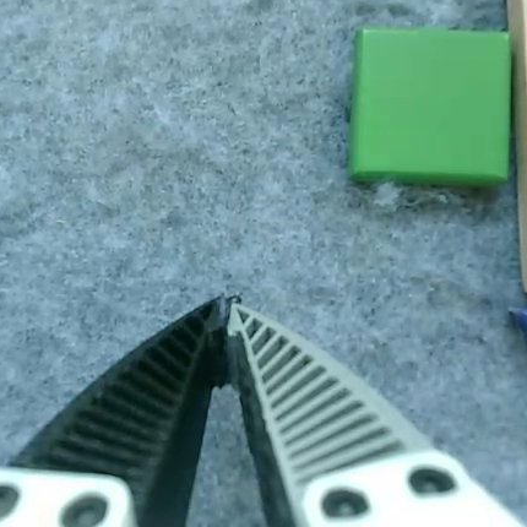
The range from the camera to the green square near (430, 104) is 5 in.
